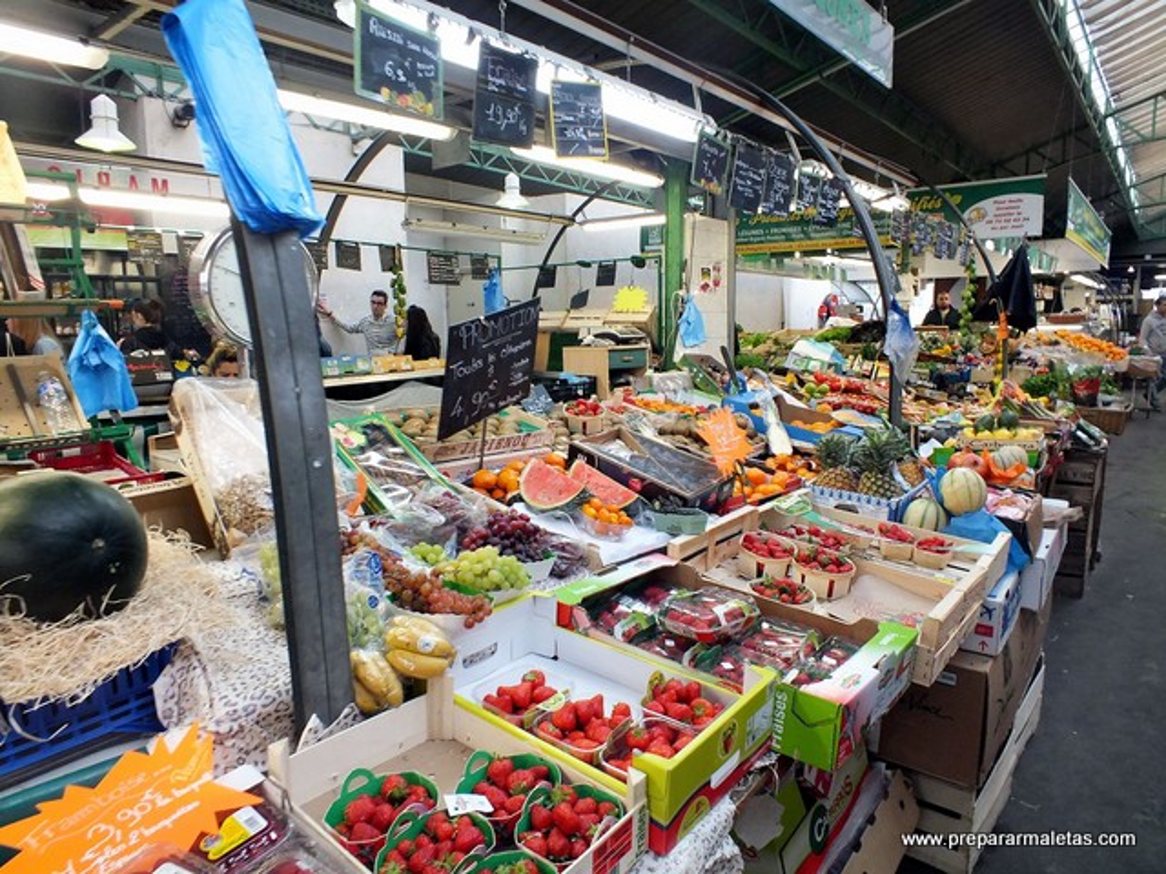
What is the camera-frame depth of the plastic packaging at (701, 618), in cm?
226.4
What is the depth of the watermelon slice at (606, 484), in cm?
325.6
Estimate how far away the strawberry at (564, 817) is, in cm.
135.1
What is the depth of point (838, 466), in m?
3.951
